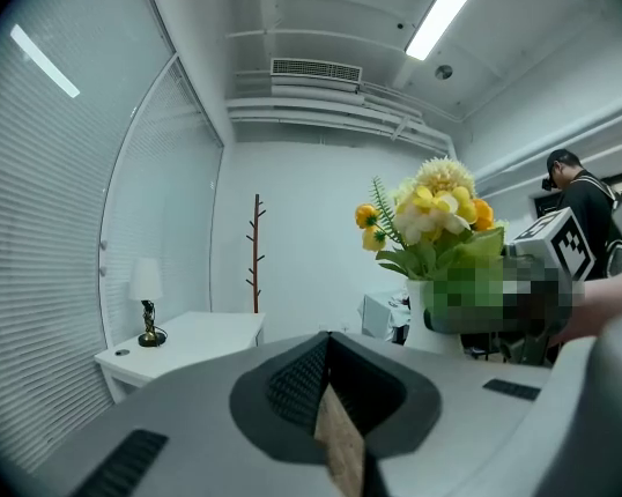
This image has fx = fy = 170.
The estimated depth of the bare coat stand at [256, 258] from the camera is 123.8 centimeters.
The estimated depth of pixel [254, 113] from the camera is 117.0 centimeters.
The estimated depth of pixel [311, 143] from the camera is 157.4 centimeters.
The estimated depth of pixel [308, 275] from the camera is 157.2 centimeters.
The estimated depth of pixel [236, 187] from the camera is 149.4 centimeters.
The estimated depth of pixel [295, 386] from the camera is 6.9 centimeters.
